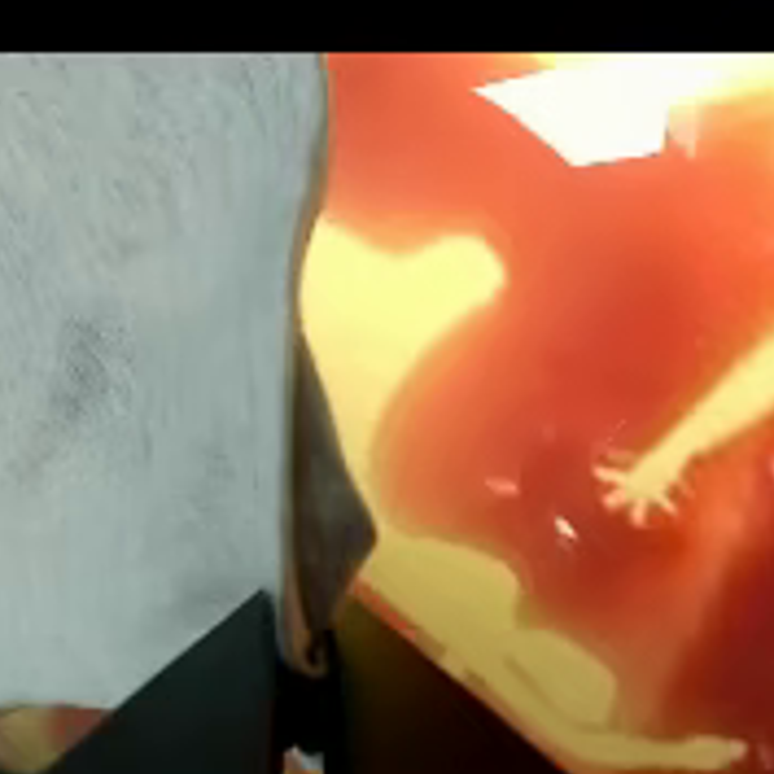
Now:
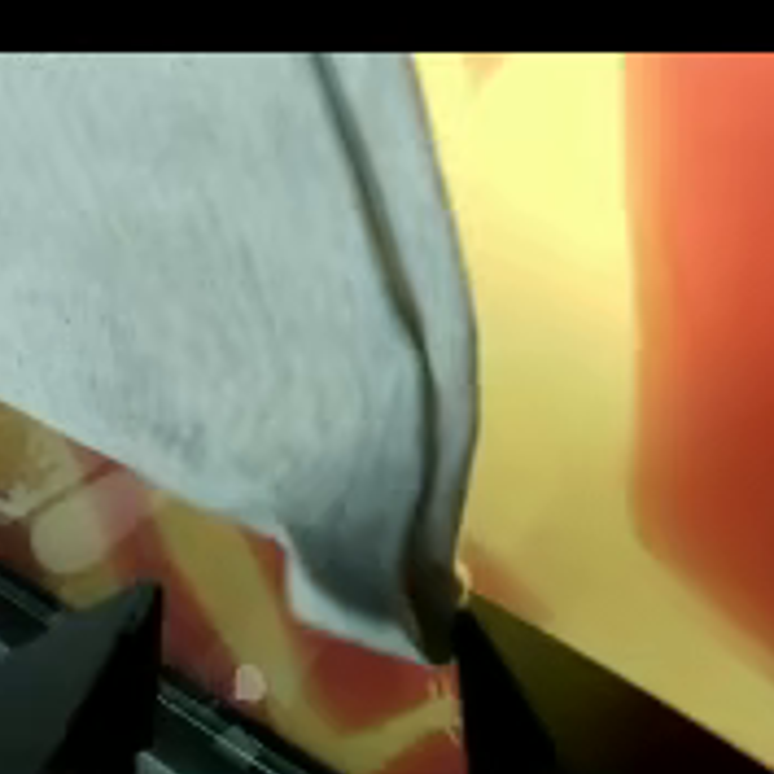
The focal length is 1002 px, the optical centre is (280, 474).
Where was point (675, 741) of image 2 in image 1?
on the gripper
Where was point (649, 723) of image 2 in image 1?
on the gripper
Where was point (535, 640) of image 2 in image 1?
on the gripper
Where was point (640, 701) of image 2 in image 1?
on the gripper
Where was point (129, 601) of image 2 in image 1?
on the gripper
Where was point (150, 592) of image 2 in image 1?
on the gripper
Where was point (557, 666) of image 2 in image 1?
on the gripper
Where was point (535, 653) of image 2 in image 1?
on the gripper
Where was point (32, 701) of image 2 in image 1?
on the gripper
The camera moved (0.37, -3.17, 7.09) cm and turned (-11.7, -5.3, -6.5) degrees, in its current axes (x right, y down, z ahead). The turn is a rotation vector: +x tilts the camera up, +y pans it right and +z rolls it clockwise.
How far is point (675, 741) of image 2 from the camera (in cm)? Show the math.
Match in image 1: it moves with the camera, so can't triangulate
Depth ≈ 10.9 cm
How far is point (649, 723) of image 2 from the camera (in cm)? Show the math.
Match in image 1: it moves with the camera, so can't triangulate
Depth ≈ 11.3 cm
